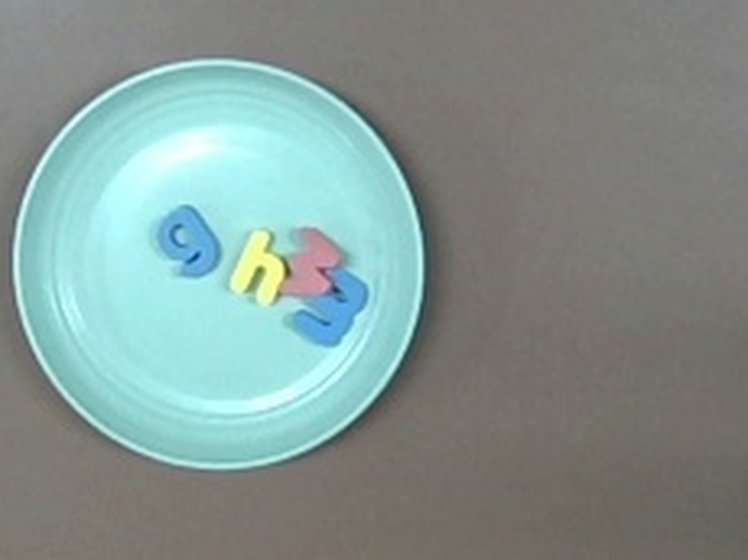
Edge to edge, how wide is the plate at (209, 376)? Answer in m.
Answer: 0.199 m
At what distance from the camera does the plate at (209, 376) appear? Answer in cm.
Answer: 64.0 cm
